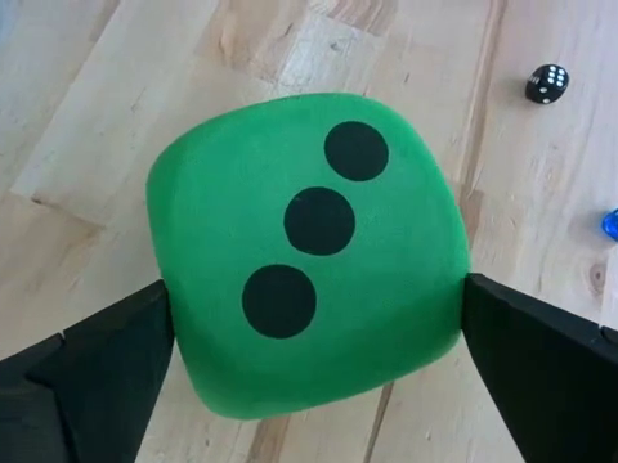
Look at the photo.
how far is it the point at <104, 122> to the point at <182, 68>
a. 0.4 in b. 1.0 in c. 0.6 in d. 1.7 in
d. 1.7 in
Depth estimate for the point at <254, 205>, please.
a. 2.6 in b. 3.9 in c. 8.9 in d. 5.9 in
b. 3.9 in
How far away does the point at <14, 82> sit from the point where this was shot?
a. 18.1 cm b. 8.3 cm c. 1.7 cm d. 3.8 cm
a. 18.1 cm
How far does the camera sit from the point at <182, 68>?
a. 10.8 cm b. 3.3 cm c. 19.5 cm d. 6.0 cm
c. 19.5 cm
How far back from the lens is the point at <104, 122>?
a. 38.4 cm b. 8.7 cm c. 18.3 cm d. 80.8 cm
c. 18.3 cm
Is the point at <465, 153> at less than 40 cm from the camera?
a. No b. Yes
b. Yes
